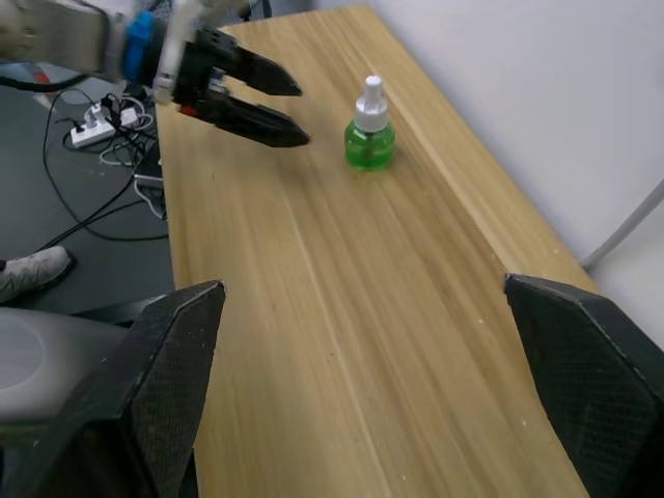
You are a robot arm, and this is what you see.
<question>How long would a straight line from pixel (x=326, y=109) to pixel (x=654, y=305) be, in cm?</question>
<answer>32.8</answer>
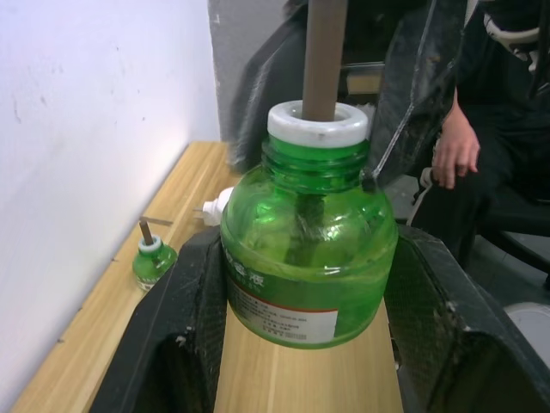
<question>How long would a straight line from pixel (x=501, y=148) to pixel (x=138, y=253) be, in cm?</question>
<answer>91.8</answer>
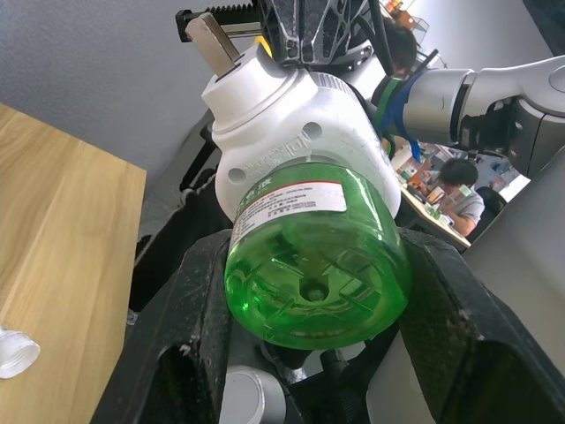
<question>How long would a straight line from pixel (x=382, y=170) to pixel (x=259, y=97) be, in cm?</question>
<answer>4.5</answer>
